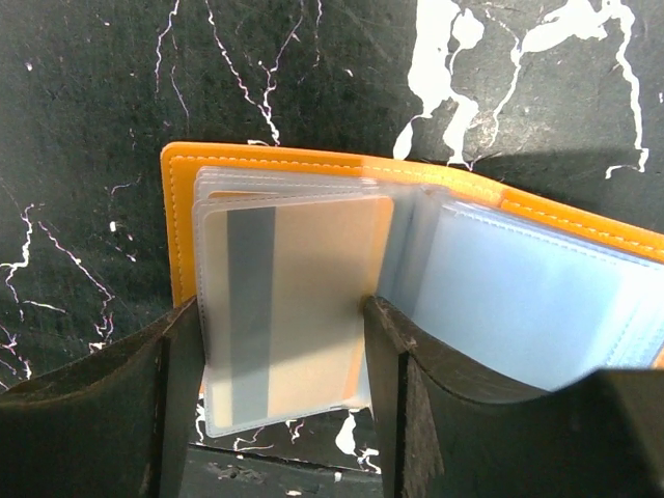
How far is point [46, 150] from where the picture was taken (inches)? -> 5.4 inches
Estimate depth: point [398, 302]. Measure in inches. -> 5.8 inches
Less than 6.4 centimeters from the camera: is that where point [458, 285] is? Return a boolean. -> false
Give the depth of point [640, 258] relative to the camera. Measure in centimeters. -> 12.6 centimeters
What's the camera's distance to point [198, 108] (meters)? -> 0.128 meters
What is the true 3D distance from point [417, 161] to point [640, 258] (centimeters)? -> 6.6 centimeters
